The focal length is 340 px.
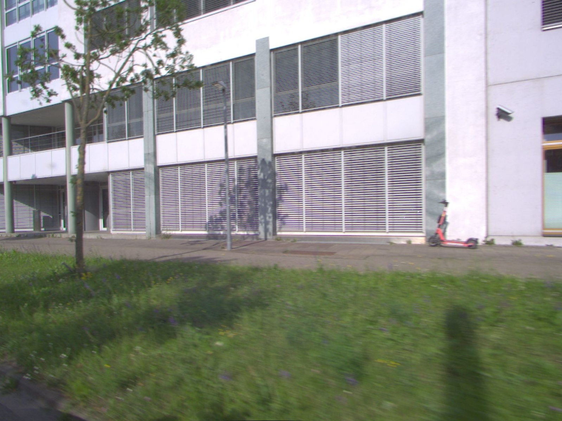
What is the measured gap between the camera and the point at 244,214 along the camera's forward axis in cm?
1278

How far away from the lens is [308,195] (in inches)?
465

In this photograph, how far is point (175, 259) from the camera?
7268 mm

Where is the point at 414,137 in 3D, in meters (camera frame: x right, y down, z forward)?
(3.91, -2.05, 10.38)

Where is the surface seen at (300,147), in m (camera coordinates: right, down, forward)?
(0.65, -2.04, 11.78)

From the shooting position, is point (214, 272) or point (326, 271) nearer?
point (326, 271)

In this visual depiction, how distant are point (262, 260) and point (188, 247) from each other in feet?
13.4

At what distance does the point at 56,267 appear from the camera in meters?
7.04

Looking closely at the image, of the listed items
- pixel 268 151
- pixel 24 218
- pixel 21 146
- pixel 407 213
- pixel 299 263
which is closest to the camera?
pixel 299 263

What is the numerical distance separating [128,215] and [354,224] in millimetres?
10005

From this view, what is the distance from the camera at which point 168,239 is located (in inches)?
515

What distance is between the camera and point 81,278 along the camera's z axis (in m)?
5.96

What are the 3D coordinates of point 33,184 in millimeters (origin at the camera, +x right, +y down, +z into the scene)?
(-15425, -1587, 20854)

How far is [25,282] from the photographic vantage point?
585 centimetres

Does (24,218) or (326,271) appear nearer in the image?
(326,271)

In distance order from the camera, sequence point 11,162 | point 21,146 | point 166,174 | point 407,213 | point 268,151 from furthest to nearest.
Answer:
point 21,146 → point 11,162 → point 166,174 → point 268,151 → point 407,213

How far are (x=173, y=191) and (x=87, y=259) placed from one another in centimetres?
674

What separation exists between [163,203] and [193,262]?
8.46m

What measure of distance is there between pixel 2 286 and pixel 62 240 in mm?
9409

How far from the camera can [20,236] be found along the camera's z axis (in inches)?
667

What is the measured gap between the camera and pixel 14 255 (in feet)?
28.7

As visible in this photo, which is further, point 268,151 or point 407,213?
point 268,151

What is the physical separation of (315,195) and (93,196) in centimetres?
1441
